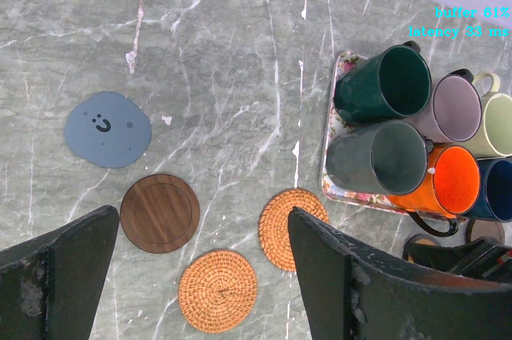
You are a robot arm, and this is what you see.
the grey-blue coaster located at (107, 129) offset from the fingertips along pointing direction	17 cm
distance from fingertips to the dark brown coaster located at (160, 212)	21 cm
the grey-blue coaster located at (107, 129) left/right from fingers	Left 11 cm
